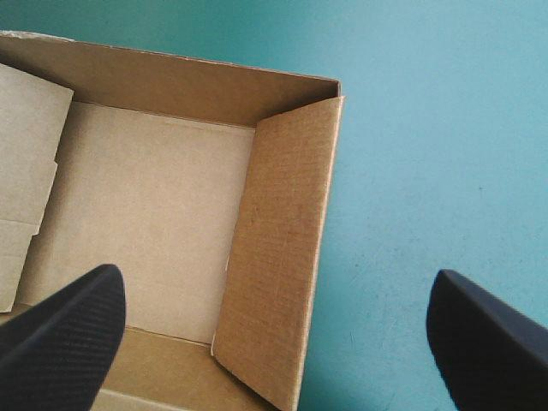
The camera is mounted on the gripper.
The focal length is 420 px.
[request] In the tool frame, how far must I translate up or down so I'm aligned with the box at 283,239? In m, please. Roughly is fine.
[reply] The gripper should go 0.05 m down.
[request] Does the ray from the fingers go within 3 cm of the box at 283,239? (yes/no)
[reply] no
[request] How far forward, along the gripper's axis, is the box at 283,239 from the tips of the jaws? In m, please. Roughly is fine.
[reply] About 0.13 m along the axis.
